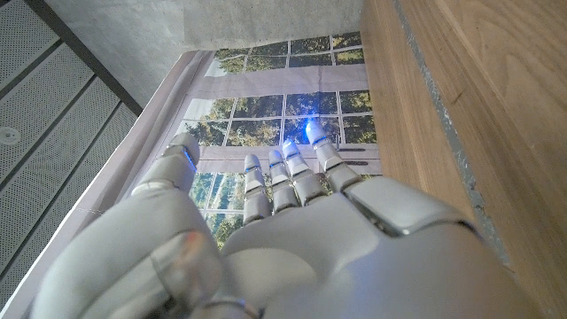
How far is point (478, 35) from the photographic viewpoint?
0.789 feet

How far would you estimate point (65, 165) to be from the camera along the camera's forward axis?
1098 millimetres

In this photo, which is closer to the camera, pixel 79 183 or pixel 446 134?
pixel 446 134

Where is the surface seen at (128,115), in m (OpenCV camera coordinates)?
(-1.095, -0.323, 1.437)

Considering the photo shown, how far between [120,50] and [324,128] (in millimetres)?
1294

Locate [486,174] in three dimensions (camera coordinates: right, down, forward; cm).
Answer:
(23.4, 1.0, 22.4)

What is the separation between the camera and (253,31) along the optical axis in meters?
0.984

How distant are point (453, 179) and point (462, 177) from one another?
0.016 m

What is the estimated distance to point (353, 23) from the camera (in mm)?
898

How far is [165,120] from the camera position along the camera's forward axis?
76.7 centimetres

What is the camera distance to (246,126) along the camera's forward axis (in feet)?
2.326

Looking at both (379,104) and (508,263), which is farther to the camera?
(379,104)

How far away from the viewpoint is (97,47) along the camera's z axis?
1168 millimetres

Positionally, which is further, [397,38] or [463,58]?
[397,38]

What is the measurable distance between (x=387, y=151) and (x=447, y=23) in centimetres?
27.3

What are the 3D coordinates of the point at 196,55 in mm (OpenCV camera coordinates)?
(-432, -520, 1033)

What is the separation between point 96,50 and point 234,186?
1.318 metres

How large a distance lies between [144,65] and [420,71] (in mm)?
1445

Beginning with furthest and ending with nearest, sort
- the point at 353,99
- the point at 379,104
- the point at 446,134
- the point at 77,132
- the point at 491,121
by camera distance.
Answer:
the point at 77,132
the point at 353,99
the point at 379,104
the point at 446,134
the point at 491,121

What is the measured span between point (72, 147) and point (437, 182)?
164.9cm

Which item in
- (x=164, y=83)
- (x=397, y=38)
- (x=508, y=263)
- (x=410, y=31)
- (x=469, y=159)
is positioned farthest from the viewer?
(x=164, y=83)

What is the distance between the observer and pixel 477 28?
0.245 metres

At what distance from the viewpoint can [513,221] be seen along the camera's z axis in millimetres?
193
